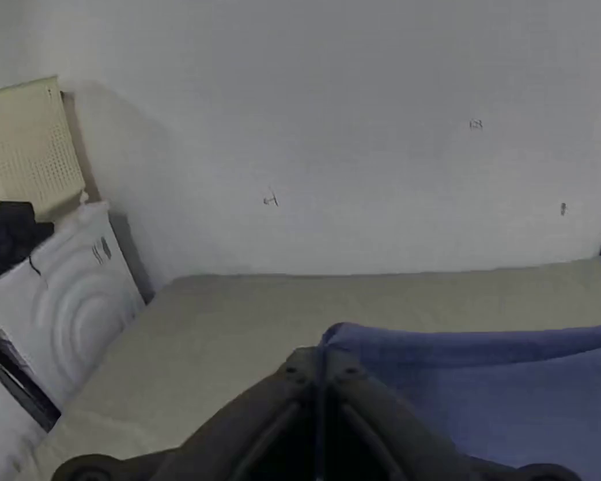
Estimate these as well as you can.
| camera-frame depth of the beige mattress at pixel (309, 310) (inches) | 36.7 |
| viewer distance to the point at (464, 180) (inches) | 34.7 |
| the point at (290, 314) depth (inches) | 36.6 |
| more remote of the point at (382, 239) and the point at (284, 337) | point at (382, 239) |
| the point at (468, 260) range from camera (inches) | 39.2 |
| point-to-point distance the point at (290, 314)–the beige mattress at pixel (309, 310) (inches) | 2.2 |
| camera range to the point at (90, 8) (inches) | 32.1 |
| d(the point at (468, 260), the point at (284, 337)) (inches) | 25.5 |
